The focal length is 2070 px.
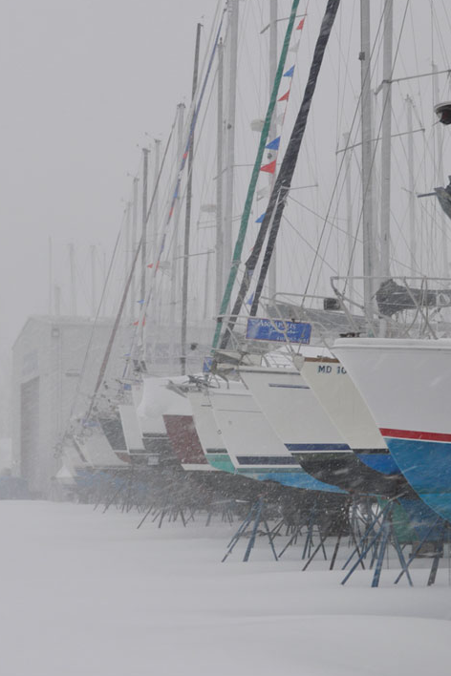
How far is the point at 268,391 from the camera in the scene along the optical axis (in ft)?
68.4

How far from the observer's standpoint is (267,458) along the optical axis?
23.7 m

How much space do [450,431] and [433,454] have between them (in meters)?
0.40

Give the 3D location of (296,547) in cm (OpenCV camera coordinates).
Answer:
(87, 256, 2534)

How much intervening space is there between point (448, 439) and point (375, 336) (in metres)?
4.06

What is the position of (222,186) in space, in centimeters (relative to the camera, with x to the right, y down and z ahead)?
(-6, -283, 3868)

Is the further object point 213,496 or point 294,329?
point 213,496

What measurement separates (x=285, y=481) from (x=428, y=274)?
1514cm

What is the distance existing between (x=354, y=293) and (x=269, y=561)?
3107 millimetres

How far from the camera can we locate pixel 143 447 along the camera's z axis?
114ft

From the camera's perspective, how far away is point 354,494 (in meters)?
19.9

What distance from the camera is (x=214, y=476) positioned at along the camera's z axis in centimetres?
2950

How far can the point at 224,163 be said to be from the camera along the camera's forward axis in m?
40.4

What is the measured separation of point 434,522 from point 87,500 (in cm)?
4109

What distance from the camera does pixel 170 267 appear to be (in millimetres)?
53315

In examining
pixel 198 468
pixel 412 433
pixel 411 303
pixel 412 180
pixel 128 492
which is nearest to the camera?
pixel 412 433

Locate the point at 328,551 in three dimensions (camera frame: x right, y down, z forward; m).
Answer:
(1.19, 2.48, 24.16)

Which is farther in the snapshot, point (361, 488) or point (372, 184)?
point (372, 184)

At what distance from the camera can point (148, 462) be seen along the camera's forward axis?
3465 cm

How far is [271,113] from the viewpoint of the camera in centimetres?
2762

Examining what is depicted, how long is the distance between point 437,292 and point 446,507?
4.25m

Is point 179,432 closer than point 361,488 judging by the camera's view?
No

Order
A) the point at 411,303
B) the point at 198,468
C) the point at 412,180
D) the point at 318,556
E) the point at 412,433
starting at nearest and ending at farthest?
the point at 412,433, the point at 411,303, the point at 318,556, the point at 198,468, the point at 412,180
